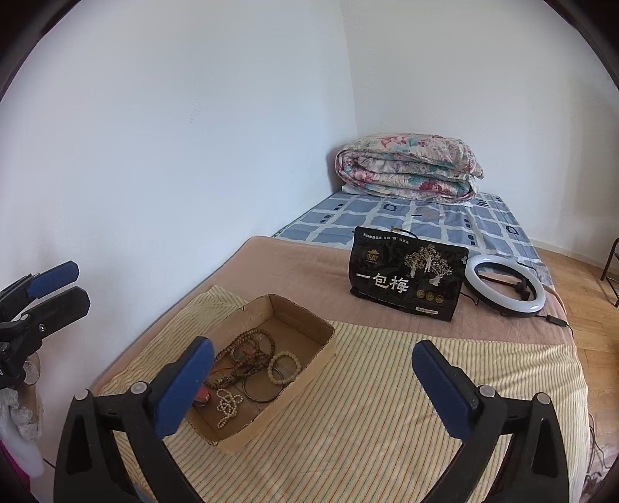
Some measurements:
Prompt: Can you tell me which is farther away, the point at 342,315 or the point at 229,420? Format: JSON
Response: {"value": "point at 342,315"}

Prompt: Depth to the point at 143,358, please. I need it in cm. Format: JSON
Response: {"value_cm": 39.4}

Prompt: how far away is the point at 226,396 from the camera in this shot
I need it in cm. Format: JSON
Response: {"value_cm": 32.2}

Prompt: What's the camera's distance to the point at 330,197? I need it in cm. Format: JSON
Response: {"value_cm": 120.2}

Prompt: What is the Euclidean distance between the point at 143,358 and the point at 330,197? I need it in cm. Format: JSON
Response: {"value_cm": 109.0}

